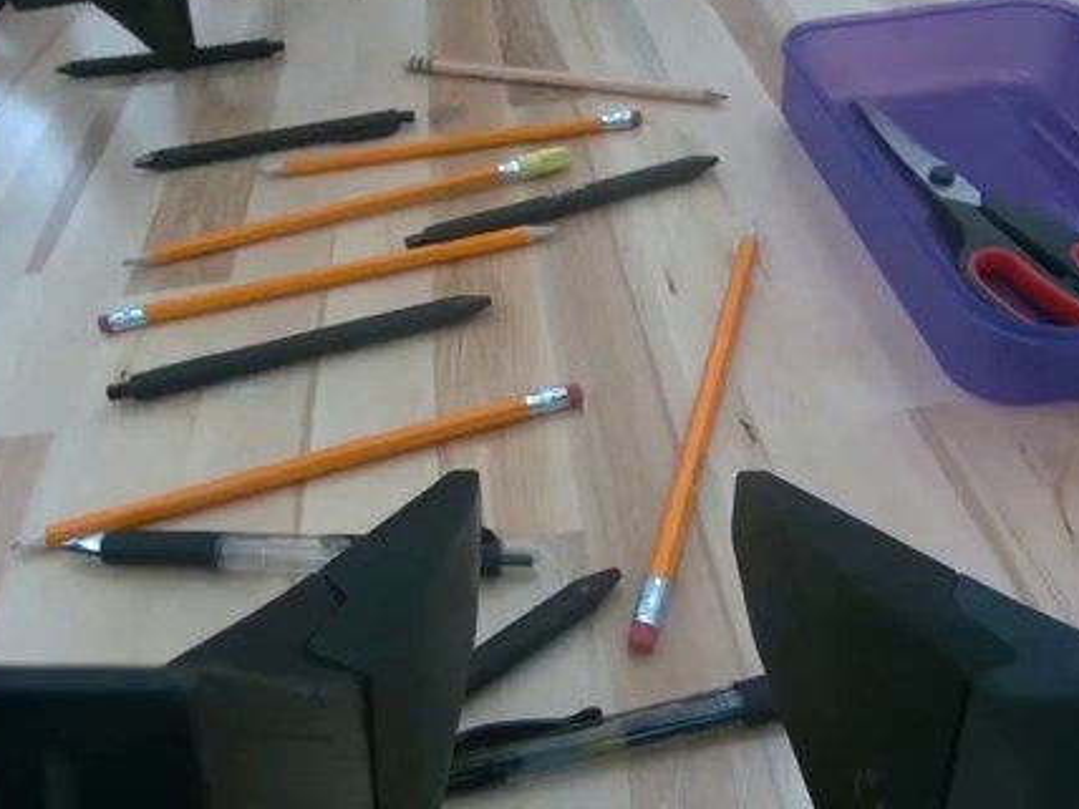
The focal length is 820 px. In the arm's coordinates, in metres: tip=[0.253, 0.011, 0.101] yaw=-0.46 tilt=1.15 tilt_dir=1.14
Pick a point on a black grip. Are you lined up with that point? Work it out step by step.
Black grip: at (129, 548)
Spot straight below the gripper: (612, 793)
Gap right in the image ≈ -0.140 m
Gap up in the image ≈ 0.068 m
Image right, in the arm's axes = (cos(yaw), sin(yaw)) = (cos(-0.46), sin(-0.46)) = (0.896, -0.444)
Image up, in the arm's axes = (-sin(yaw), cos(yaw)) = (0.444, 0.896)
Move = gap right * image right + gap up * image up = -0.140 * (0.896, -0.444) + 0.068 * (0.444, 0.896) = (-0.095, 0.123) m
Target = tip + move = (0.253, 0.011) + (-0.095, 0.123) = (0.158, 0.134) m
Length of the move = sqrt((-0.095)^2 + 0.123^2) = 0.155 m
Lined up (within 0.02 m)? 0.155 >= 0.02, so no
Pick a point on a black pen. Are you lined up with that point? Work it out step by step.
Black pen: at (538, 212)
Spot straight below the gripper: (612, 793)
Gap right in the image ≈ -0.017 m
Gap up in the image ≈ 0.229 m
Image right, in the arm's axes = (cos(yaw), sin(yaw)) = (cos(-0.46), sin(-0.46)) = (0.896, -0.444)
Image up, in the arm's axes = (-sin(yaw), cos(yaw)) = (0.444, 0.896)
Move = gap right * image right + gap up * image up = -0.017 * (0.896, -0.444) + 0.229 * (0.444, 0.896) = (0.086, 0.213) m
Target = tip + move = (0.253, 0.011) + (0.086, 0.213) = (0.339, 0.224) m
Length of the move = sqrt(0.086^2 + 0.213^2) = 0.230 m
Lined up (within 0.02 m)? 0.230 >= 0.02, so no
